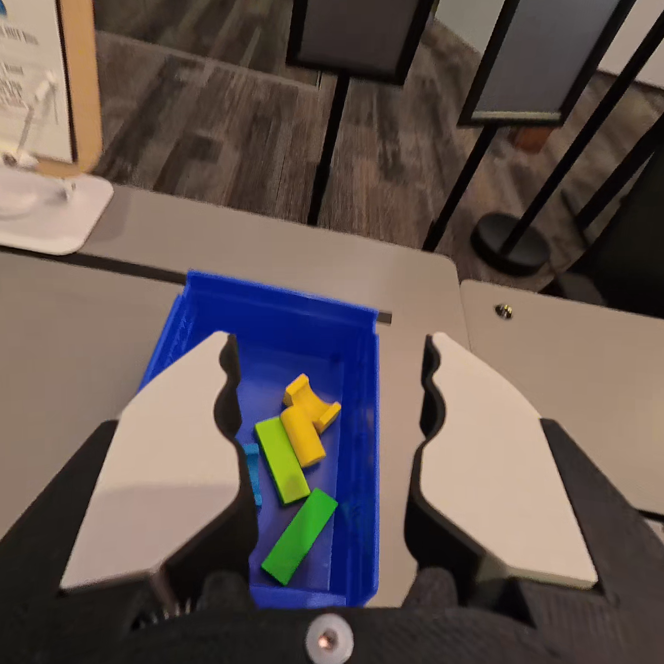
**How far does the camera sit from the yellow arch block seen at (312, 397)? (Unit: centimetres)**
The yellow arch block seen at (312, 397) sits 47.4 centimetres from the camera.

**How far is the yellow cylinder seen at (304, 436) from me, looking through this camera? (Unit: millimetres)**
From the viewpoint of this photo, the yellow cylinder seen at (304, 436) is 423 millimetres away.

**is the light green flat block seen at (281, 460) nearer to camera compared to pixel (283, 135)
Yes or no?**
Yes.

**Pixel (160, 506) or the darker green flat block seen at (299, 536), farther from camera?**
Between pixel (160, 506) and the darker green flat block seen at (299, 536), the more distant from the lens is the darker green flat block seen at (299, 536).

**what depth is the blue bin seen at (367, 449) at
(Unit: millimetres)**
The depth of the blue bin seen at (367, 449) is 375 millimetres.

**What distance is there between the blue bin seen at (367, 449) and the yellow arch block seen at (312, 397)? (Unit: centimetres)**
A straight line from the blue bin seen at (367, 449) to the yellow arch block seen at (312, 397) would be 11.9 centimetres long.

